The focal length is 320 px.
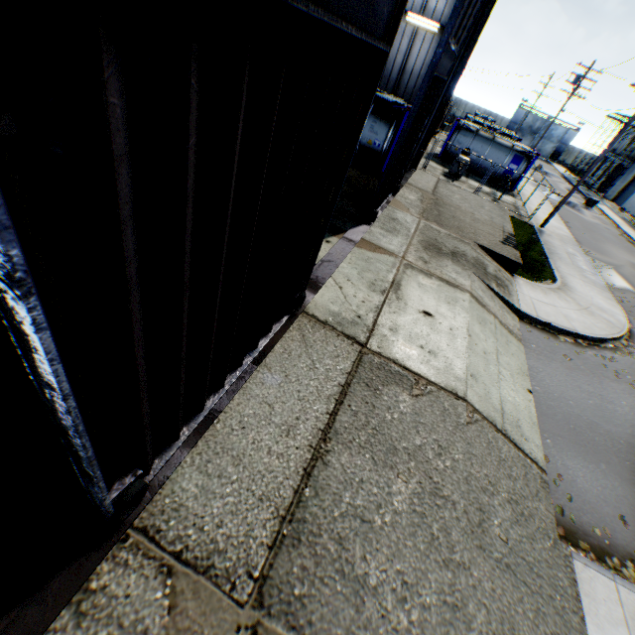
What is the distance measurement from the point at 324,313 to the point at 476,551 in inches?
182

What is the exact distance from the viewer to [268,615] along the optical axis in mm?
3184

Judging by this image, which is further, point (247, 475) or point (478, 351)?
point (478, 351)

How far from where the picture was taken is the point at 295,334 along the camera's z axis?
241 inches

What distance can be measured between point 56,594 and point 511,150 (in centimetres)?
3260

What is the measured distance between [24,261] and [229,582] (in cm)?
361

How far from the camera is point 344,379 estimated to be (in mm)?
5695

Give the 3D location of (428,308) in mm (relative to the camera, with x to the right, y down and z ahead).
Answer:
(2888, -246, 8289)

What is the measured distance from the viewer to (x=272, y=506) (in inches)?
153

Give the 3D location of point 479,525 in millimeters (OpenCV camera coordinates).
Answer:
(2339, 2997, 4578)

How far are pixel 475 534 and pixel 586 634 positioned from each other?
6.53 ft

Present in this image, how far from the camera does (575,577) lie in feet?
16.0

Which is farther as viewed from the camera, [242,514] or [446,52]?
[446,52]

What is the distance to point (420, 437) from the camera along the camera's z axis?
5.29 meters

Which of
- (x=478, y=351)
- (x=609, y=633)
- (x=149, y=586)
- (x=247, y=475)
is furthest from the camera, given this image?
(x=478, y=351)

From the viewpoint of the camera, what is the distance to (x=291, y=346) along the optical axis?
19.3 ft

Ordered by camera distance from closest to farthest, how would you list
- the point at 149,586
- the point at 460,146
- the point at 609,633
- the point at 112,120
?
the point at 112,120 → the point at 149,586 → the point at 609,633 → the point at 460,146

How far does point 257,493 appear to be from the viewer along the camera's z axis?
395cm

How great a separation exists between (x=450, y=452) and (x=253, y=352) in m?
3.68

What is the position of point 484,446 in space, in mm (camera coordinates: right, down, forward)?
(3022, 2340, 5738)

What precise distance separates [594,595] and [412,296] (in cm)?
625

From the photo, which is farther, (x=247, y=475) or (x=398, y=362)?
(x=398, y=362)

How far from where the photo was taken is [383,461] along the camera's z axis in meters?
4.77
